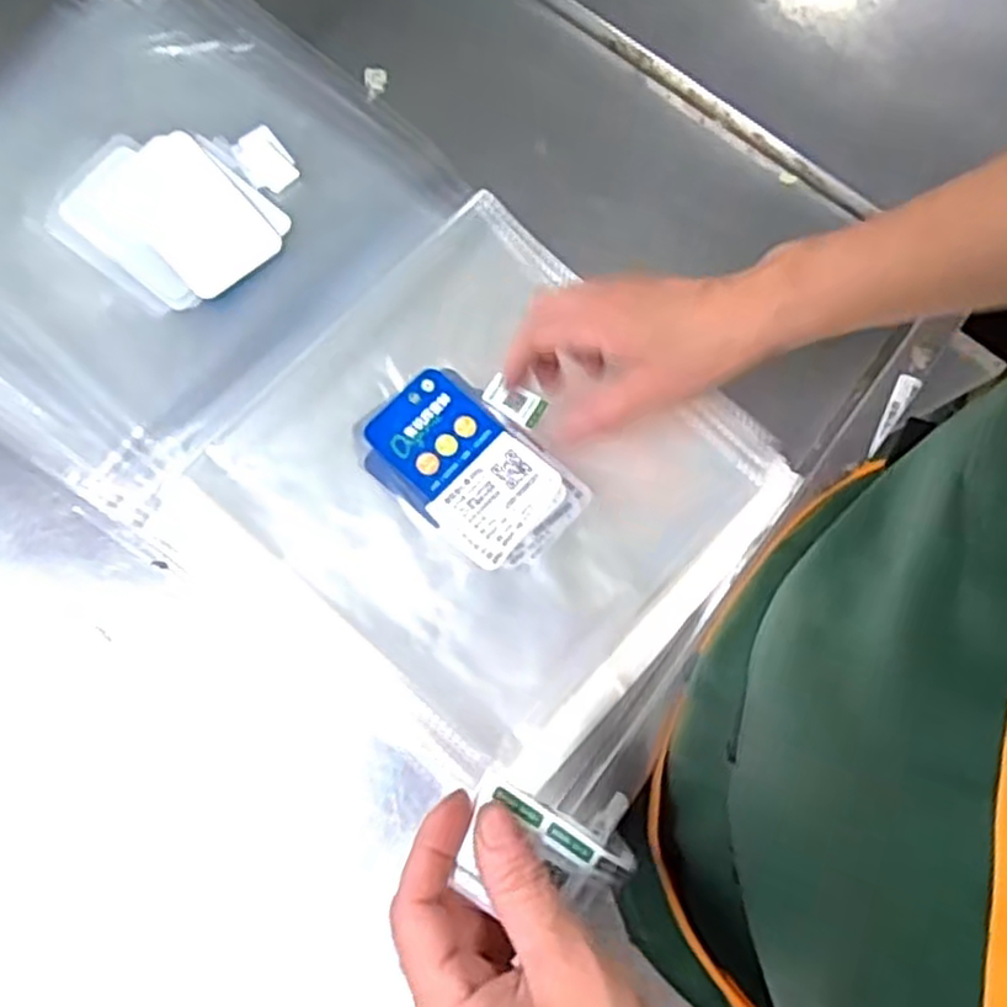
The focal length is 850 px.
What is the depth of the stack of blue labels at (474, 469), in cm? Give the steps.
Endpoints: (387, 401), (550, 543)
Actual span ≈ 12.5 cm
Span in pixels = √((550 − 387)² + (543 − 401)²) = 216 px
Depth = focal length × actual span / span in pixels = 850 × 12.5 / 216 = 49.2 cm
